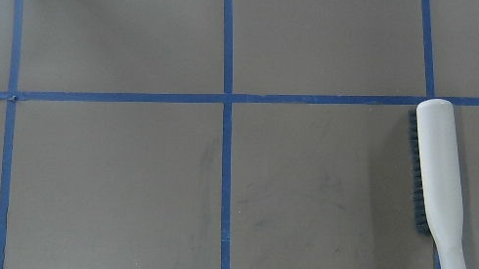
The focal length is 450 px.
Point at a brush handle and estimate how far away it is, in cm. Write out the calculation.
Position in the image: (436, 114)
Opposite edges: (432, 231), (463, 227)
Size in pixels = √((463 - 432)² + (231 - 227)²) = 31 px
Real size ≈ 3.1 cm
Distance = focal length × real size / size in pixels = 450 × 3.1 / 31 = 45.0 cm
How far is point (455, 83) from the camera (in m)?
0.531
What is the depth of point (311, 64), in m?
0.527
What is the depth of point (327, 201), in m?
0.513
